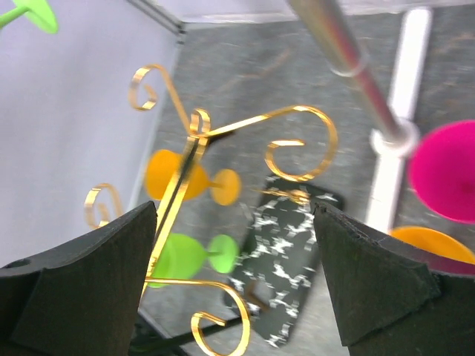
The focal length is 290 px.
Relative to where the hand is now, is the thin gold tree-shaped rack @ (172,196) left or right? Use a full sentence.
For alignment with the thin gold tree-shaped rack, the direction of travel is left.

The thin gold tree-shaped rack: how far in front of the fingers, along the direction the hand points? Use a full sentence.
The gripper's remaining advance to be level with the thin gold tree-shaped rack is 0.081 metres.

